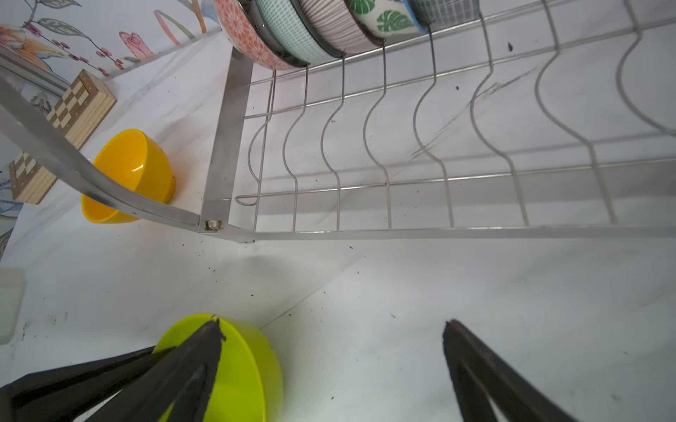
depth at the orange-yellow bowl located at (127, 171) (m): 0.32
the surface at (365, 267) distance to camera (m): 0.20
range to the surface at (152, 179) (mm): 270
